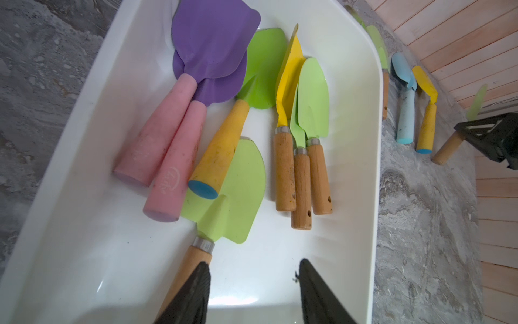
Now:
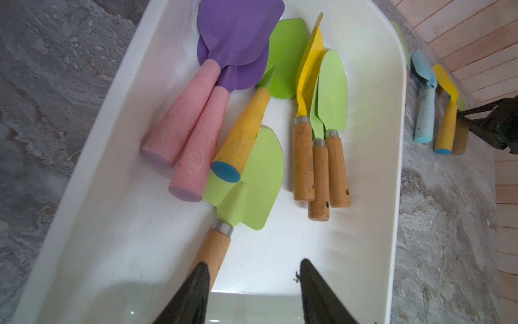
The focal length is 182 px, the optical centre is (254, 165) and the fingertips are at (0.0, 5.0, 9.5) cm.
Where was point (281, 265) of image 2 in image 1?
[269, 274]
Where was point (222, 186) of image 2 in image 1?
[201, 202]
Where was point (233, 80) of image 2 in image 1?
[211, 93]
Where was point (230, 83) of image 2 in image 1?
[208, 96]
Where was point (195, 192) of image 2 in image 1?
[171, 213]
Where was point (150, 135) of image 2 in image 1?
[123, 157]
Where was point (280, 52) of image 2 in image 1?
[259, 62]
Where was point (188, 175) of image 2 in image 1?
[163, 196]
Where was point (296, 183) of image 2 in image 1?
[278, 193]
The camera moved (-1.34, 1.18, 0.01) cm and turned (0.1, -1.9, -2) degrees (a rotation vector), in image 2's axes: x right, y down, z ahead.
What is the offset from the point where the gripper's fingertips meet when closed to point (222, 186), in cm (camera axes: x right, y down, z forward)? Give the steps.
Same point in image 1: (201, 202)
Lens distortion: small
Corrected for the turn = (201, 202) rotated by (-0.1, 1.9, 2) degrees = (206, 200)
Shift in x = 206 − 222 = -16 px
Pixels from centre = 206 − 254 = -48 px
Depth = (focal length × move right − pixels from centre × move ahead) / shift = (182 × (-1.34) − (-48) × 0.01) / (-16) = (-243.88 − (-0.48)) / (-16) = -243.4 / (-16) = 15.2 cm
Right of the camera ≈ -2.7 cm
Down from the camera ≈ 1.6 cm
From the fingertips = (right, down, depth) − fingertips = (-2.7, 1.6, 15.2) − (0.0, 5.0, 9.5) = (-2.7, -3.4, 5.7) cm
Between the fingers? no
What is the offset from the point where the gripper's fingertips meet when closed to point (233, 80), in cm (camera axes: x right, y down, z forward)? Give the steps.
Same point in image 1: (211, 93)
Lens distortion: small
Corrected for the turn = (211, 93) rotated by (-0.1, 1.9, 2) degrees = (220, 93)
Shift in x = 220 − 233 = -13 px
Pixels from centre = 220 − 254 = -34 px
Depth = (focal length × move right − pixels from centre × move ahead) / shift = (182 × (-1.34) − (-34) × 0.01) / (-13) = (-243.88 − (-0.34)) / (-13) = -243.54 / (-13) = 18.7 cm
Right of the camera ≈ -2.2 cm
Down from the camera ≈ -8.3 cm
From the fingertips = (right, down, depth) − fingertips = (-2.2, -8.3, 18.7) − (0.0, 5.0, 9.5) = (-2.2, -13.3, 9.2) cm
Between the fingers? no
